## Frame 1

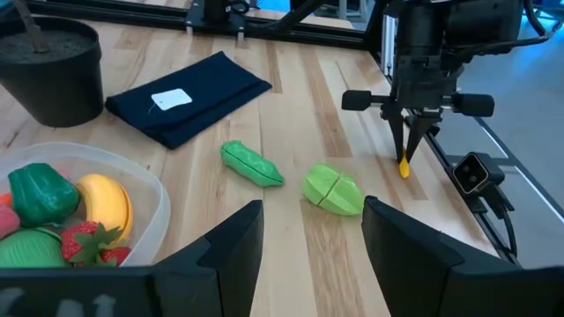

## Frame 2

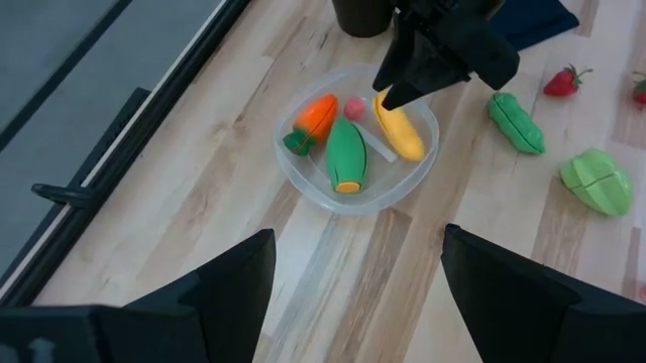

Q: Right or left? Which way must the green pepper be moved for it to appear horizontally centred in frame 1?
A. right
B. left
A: A.
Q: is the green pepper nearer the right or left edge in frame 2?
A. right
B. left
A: A.
